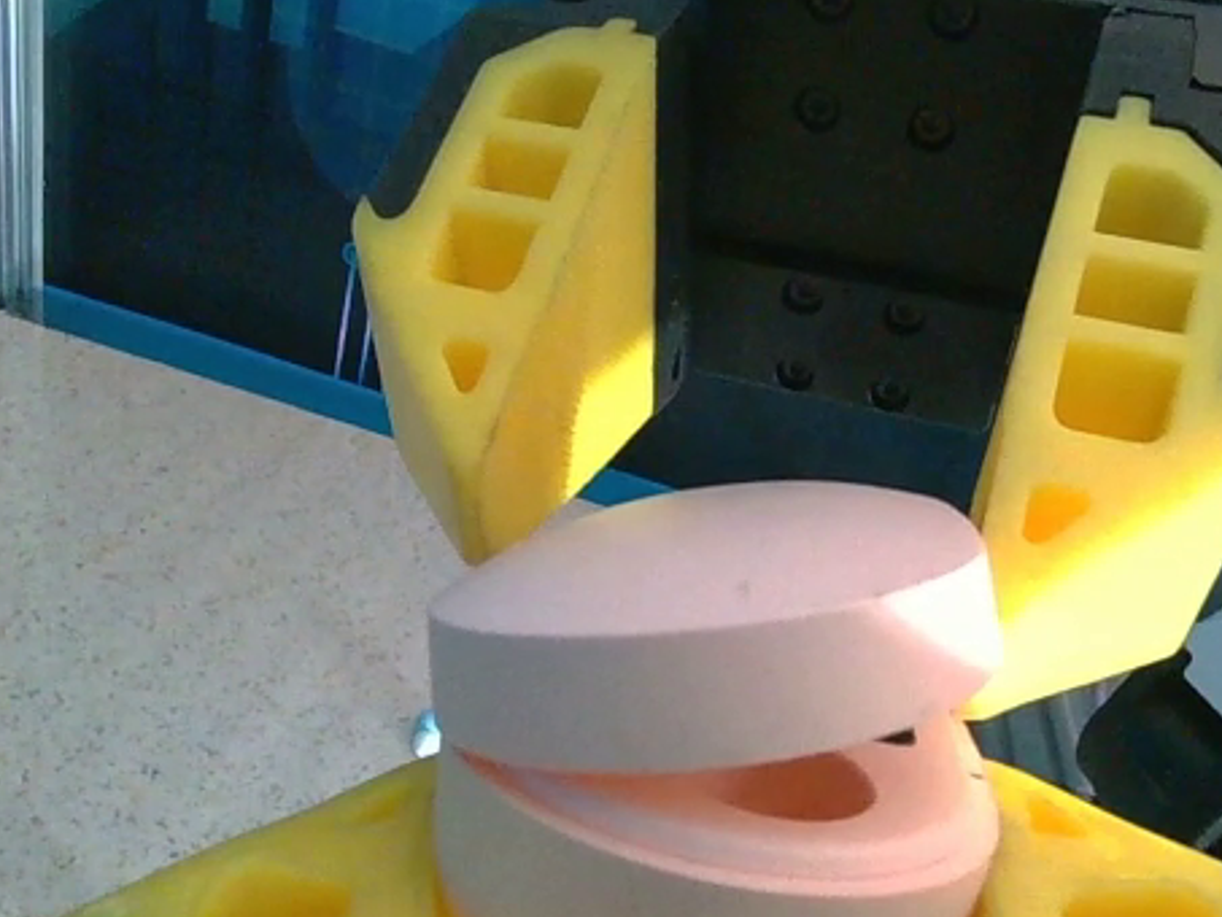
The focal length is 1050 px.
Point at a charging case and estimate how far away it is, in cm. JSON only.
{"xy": [716, 813], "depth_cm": 6.4}
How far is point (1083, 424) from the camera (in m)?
0.105
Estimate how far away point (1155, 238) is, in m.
0.113
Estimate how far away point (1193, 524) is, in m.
0.094
